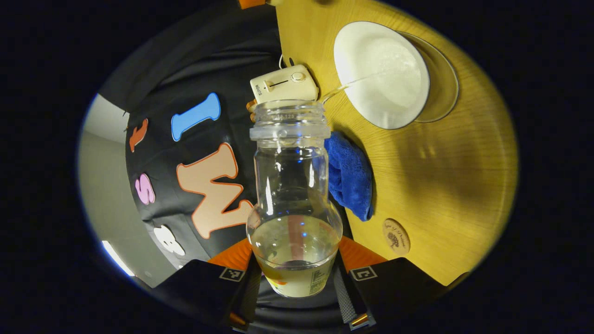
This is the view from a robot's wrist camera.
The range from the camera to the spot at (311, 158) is 3.0 inches.
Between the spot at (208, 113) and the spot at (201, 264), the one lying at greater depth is the spot at (208, 113).
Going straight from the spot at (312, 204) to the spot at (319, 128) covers 1.9 inches.
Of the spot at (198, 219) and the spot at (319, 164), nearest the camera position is the spot at (319, 164).
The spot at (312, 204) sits 3.2 inches from the camera.
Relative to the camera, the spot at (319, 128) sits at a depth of 2.9 inches.
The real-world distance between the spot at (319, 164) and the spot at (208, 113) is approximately 24.0 inches.
